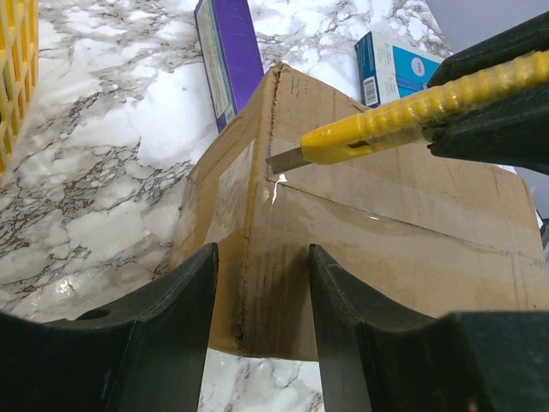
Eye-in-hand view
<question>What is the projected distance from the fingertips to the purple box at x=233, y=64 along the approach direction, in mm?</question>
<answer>about 228 mm</answer>
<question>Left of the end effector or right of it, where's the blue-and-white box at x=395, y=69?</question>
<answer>right</answer>
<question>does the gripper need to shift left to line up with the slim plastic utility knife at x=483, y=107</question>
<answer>no</answer>
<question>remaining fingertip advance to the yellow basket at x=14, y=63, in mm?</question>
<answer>about 110 mm</answer>
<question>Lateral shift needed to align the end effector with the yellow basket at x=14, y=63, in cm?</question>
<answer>14.8 cm left</answer>
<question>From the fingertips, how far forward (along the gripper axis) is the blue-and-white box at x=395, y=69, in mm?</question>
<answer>about 373 mm</answer>
